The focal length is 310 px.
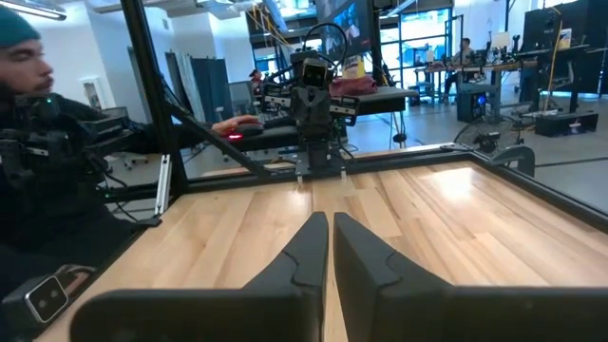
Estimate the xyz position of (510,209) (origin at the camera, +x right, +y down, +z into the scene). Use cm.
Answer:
(33.8, 5.9, 49.5)

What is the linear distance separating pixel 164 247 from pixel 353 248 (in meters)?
0.523

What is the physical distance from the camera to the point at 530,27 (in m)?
3.928

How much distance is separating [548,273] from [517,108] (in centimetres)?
473.6

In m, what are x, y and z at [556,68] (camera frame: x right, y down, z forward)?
(3.119, -1.272, 3.744)

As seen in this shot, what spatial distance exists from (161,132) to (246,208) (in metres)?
0.285

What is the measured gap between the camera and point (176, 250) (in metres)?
0.513

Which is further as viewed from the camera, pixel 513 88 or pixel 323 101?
pixel 513 88

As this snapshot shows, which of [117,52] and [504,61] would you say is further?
[117,52]

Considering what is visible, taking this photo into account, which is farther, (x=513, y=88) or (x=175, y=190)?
(x=513, y=88)

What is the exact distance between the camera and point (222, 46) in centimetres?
506.8

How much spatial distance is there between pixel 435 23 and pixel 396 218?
515.8 centimetres

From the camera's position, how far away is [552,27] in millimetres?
3653

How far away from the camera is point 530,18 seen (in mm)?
3922

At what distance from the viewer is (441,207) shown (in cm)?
53.4

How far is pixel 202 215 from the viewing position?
63.8 cm

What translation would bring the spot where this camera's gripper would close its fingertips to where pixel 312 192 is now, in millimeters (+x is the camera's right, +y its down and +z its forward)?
(13, 24, 571)

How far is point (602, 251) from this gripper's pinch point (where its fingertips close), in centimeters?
45.0

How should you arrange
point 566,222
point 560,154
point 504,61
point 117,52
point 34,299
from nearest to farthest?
point 34,299 < point 566,222 < point 560,154 < point 504,61 < point 117,52

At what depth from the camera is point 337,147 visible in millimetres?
776

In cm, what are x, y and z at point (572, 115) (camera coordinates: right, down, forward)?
(302.5, -64.1, 341.5)

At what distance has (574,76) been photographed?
12.152ft

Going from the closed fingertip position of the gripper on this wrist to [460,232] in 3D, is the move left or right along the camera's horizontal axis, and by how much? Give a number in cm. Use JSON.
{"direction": "right", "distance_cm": 22.3}

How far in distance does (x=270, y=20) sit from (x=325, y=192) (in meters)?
4.841

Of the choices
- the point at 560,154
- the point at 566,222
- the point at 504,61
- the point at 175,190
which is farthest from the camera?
the point at 504,61

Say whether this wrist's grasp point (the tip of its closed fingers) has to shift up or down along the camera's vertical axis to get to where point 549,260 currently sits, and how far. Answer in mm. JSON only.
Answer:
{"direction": "down", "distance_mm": 88}

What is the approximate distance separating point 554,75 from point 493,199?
4462 millimetres
